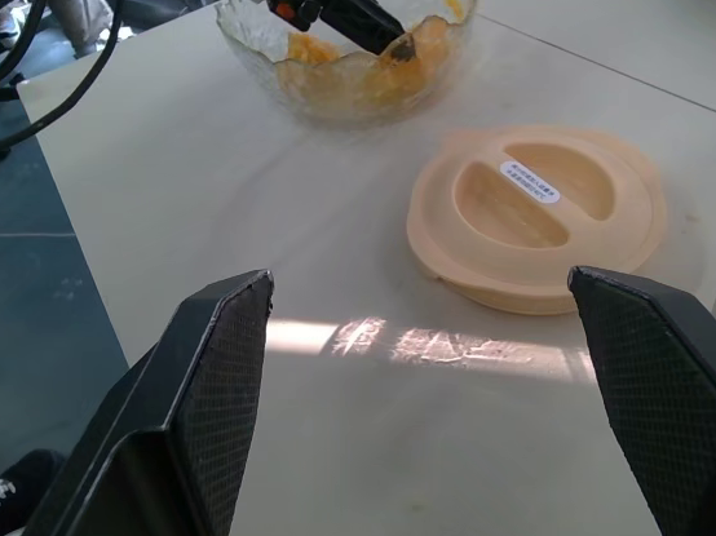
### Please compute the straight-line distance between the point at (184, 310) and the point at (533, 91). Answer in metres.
0.363 m

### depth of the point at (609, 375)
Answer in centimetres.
8.7 cm

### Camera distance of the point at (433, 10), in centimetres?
41.7 cm

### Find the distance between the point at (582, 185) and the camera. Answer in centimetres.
27.6 cm

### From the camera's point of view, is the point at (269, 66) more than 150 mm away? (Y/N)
Y

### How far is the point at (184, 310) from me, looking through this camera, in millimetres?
76 mm

